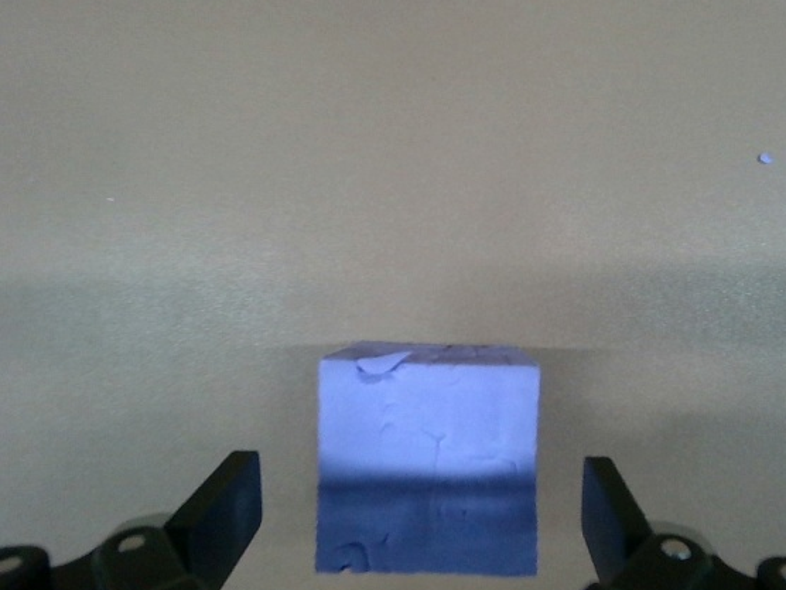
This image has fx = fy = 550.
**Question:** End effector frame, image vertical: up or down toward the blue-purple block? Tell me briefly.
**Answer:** Up in the wrist-cam view.

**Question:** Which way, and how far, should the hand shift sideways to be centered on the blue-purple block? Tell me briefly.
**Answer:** 0.003 m to the right, roughly.

